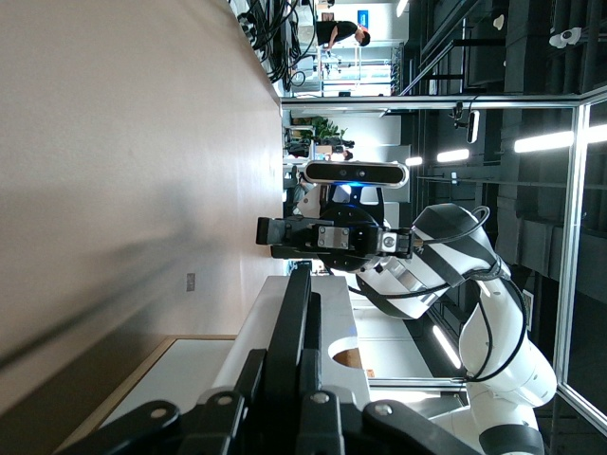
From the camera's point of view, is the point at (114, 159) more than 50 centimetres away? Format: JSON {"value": false}
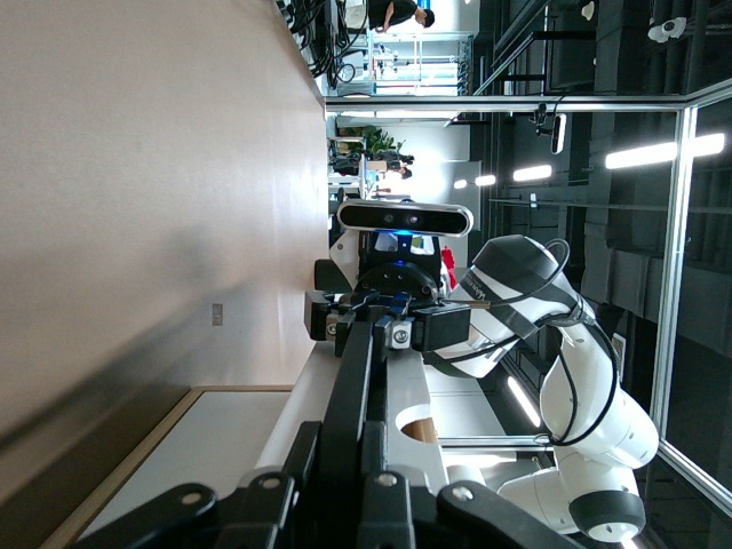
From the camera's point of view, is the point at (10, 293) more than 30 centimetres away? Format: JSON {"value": false}
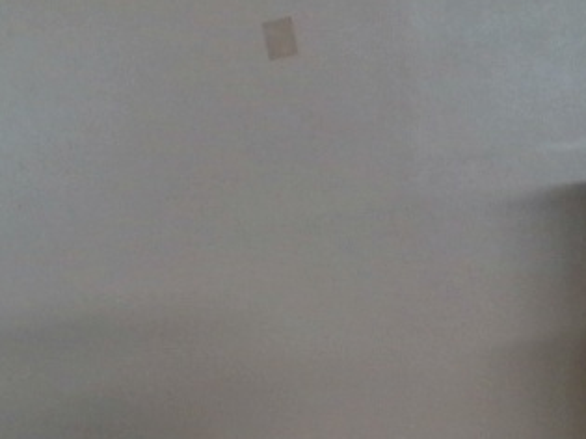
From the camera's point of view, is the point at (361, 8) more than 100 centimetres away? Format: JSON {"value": false}
